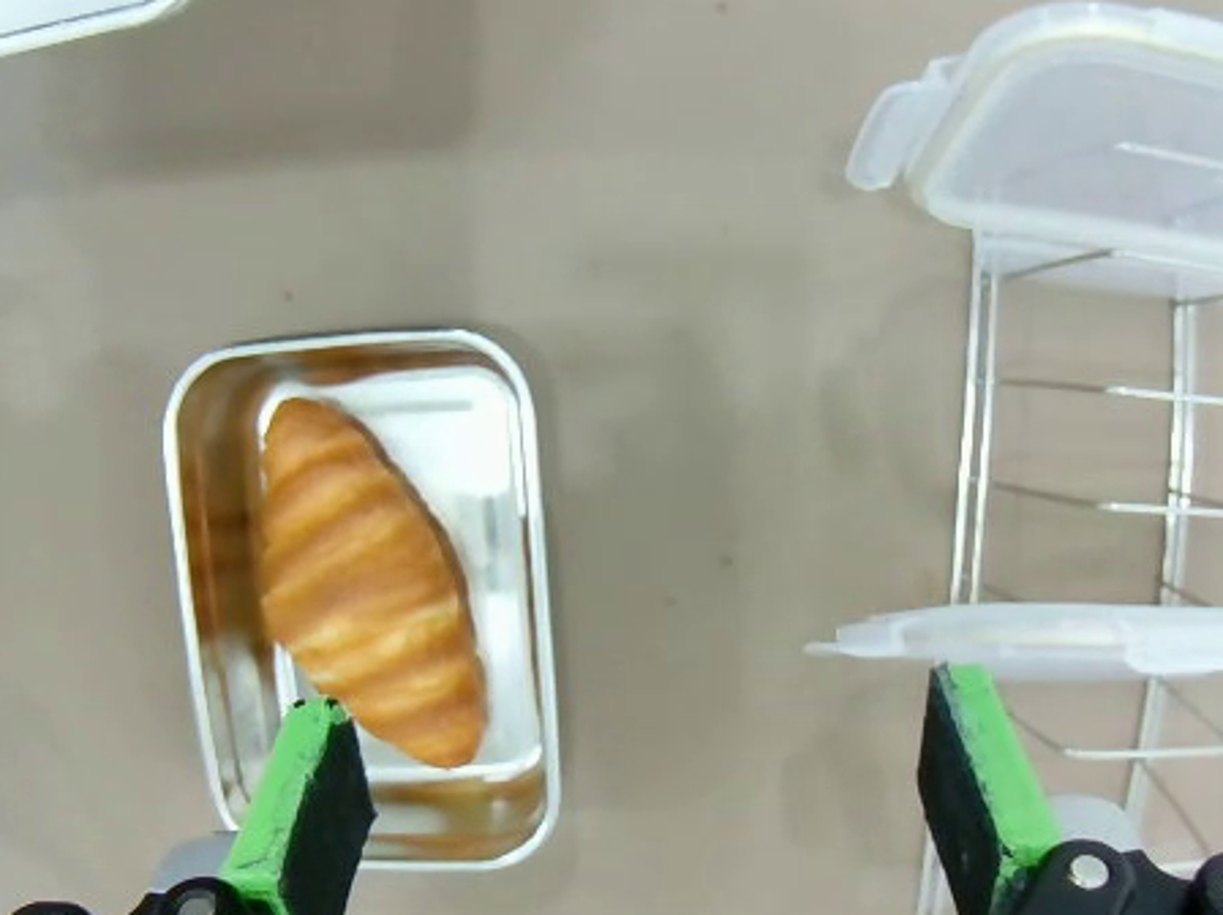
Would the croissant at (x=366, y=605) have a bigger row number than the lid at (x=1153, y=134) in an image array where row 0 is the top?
Yes

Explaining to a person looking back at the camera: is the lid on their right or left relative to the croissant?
Left

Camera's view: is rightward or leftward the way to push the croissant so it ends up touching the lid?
Rightward

